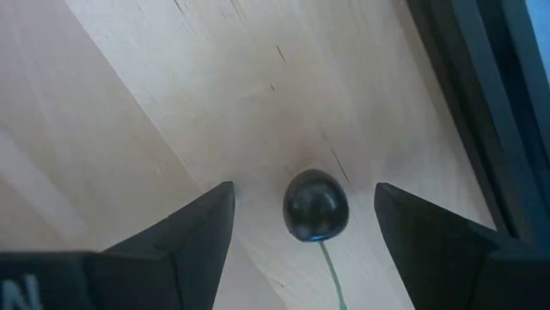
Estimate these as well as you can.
From the camera's angle, does the black frame rail near 481,86 head right if it's pushed away from the dark berry near 315,205?
yes
If the dark berry near 315,205 were mistakenly moved to exactly where the black frame rail near 481,86 is, would it shift to the right or left?
right
